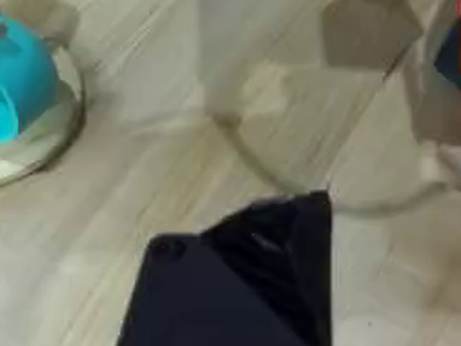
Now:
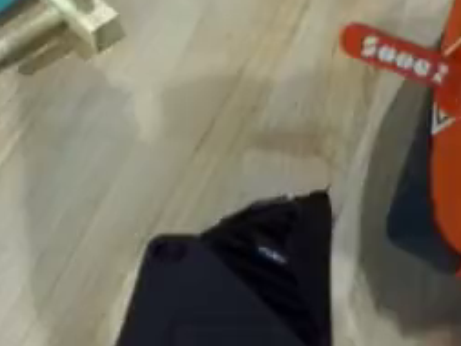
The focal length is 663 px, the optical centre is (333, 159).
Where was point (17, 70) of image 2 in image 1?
out of view
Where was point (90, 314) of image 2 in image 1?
[236, 79]
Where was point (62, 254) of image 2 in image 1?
[223, 42]
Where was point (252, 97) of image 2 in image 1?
out of view
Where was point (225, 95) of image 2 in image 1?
out of view
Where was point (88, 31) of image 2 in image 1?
out of view
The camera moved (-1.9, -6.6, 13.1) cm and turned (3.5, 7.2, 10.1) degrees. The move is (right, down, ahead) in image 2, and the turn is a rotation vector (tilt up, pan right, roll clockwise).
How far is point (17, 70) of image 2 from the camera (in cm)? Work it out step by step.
In image 1: out of view, so can't triangulate
Estimated depth ~ 29.7 cm
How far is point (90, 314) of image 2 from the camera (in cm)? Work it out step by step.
In image 1: (236, 79)
Lens distortion: small
Corrected for the turn = (236, 79) rotated by (-3.5, -7.2, -10.1) degrees = (141, 144)
Parallax in y = 144 - 314 = -170 px
Pixels from centre = 144 - 159 = -15 px
Depth = (focal length * move down - pixels from centre * move ahead) / parallax = (663 * (-6.6) - (-15) * 13.1) / (-170) = (-4375.8 - (-196.5)) / (-170) = -4179.3 / (-170) = 24.6 cm
